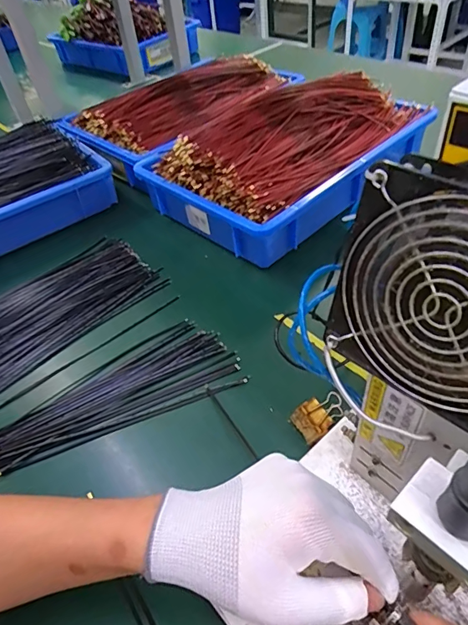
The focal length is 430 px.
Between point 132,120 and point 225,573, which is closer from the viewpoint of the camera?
point 225,573

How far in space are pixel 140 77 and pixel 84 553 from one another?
126.5 cm

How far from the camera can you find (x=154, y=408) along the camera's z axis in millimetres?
457

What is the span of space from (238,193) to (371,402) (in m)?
0.381

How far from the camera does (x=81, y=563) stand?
281 mm

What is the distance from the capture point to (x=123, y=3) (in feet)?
3.416

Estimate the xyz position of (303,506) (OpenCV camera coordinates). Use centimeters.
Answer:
(4.0, 11.3, 25.2)

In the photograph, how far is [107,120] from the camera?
81.2 cm

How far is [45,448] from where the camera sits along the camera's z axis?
16.90 inches

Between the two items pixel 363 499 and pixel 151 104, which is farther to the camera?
pixel 151 104

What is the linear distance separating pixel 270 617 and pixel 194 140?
1.906 ft

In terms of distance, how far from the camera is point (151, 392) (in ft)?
1.545

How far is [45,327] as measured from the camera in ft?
1.792

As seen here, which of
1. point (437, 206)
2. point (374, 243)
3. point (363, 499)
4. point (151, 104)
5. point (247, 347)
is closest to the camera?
point (437, 206)

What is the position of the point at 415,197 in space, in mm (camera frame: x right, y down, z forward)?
(90, -57, 215)

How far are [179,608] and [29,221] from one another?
552 mm

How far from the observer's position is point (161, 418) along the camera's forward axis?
45.2cm

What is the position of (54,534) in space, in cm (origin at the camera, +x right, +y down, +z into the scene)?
(-11.9, 14.7, 28.6)

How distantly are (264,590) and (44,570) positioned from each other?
151 millimetres

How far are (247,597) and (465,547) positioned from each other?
146mm

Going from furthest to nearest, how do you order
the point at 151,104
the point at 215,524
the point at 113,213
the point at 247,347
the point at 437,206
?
the point at 151,104 > the point at 113,213 > the point at 247,347 > the point at 215,524 > the point at 437,206

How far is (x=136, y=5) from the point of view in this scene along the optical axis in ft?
4.152

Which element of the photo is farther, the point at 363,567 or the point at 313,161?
the point at 313,161
